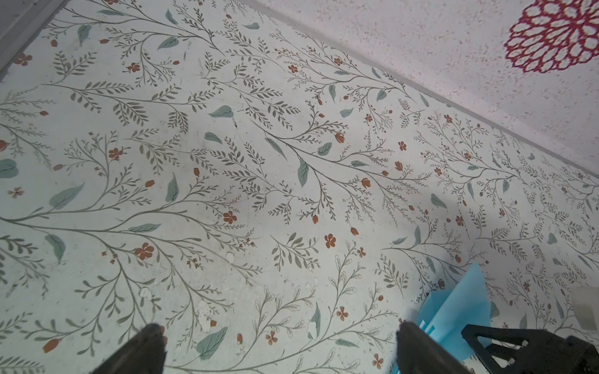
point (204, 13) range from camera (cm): 37.2
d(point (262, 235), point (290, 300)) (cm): 7.4
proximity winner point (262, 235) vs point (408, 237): point (262, 235)
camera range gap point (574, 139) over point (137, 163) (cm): 34.2
